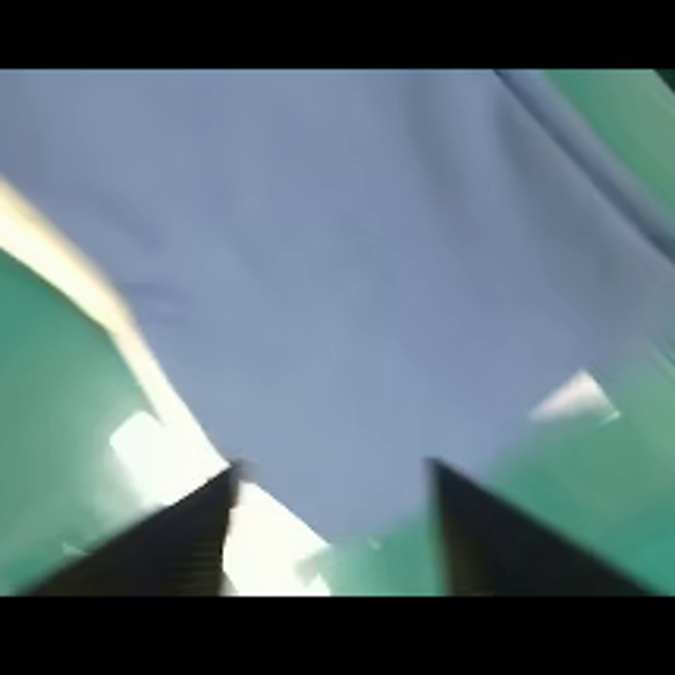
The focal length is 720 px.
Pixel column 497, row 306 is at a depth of thirty-seven centimetres.
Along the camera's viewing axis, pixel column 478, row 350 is thirty-eight centimetres out.
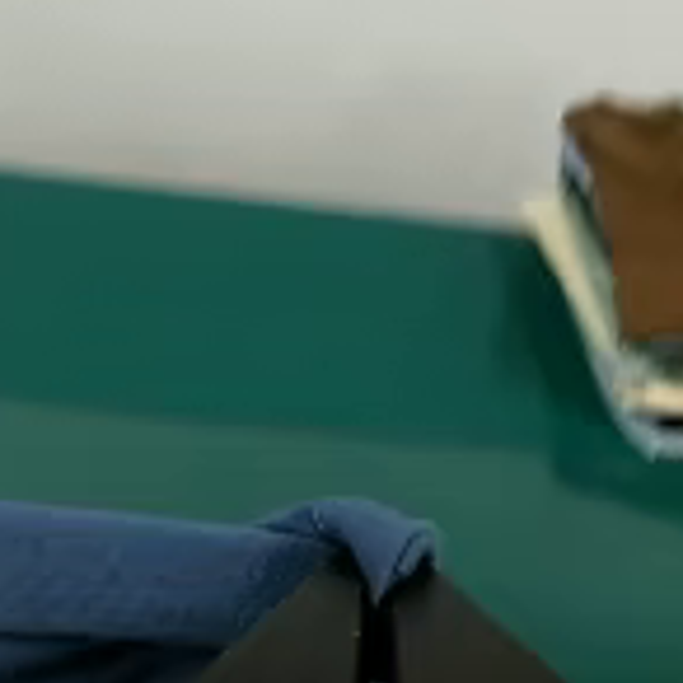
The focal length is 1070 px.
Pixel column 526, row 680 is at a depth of twelve centimetres.
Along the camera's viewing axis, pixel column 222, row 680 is eleven centimetres out.
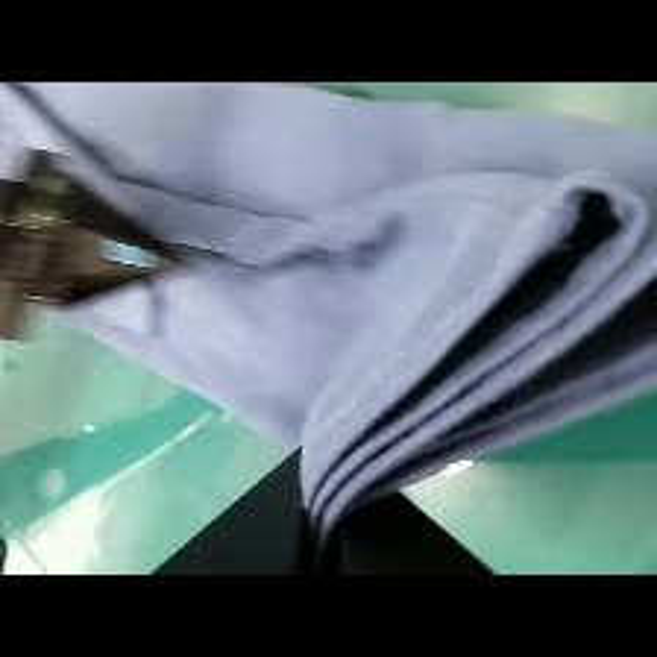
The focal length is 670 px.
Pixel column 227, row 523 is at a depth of twelve centimetres.
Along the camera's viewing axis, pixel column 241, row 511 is thirteen centimetres out.
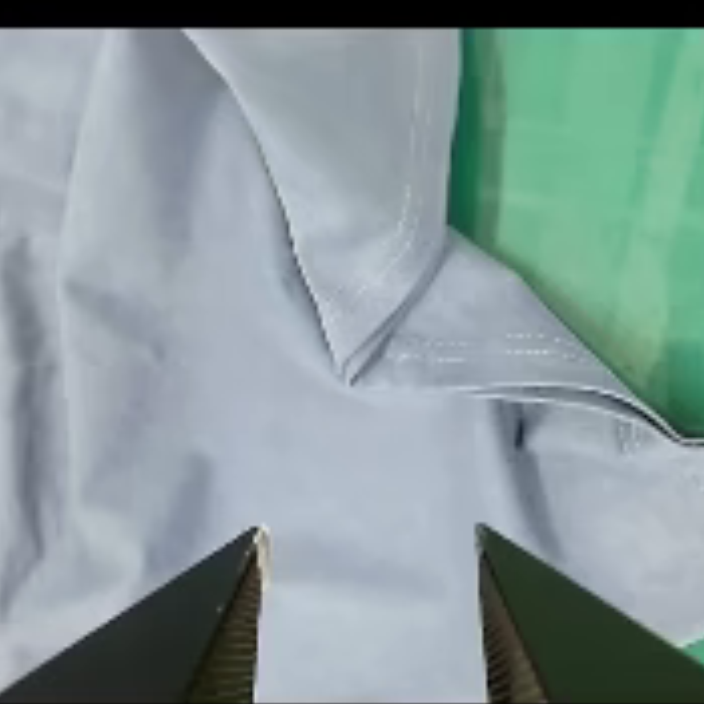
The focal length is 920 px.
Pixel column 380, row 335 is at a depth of thirty-five centimetres.
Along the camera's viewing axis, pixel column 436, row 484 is thirty-four centimetres out.
